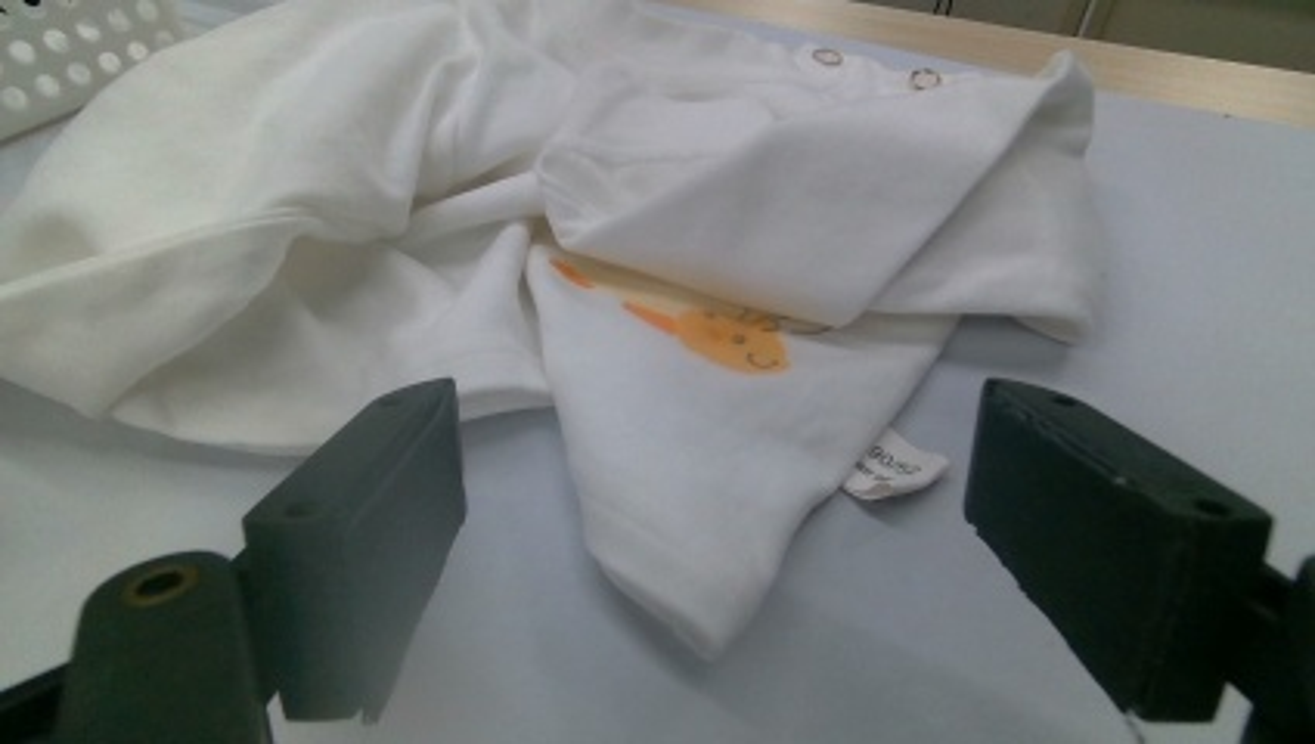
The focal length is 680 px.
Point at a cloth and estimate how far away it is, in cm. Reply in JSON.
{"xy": [637, 218], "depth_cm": 18.8}
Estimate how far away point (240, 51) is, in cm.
20.1
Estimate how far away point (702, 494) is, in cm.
15.7
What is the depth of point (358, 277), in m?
0.214
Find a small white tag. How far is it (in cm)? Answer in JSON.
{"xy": [897, 469], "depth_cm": 15.9}
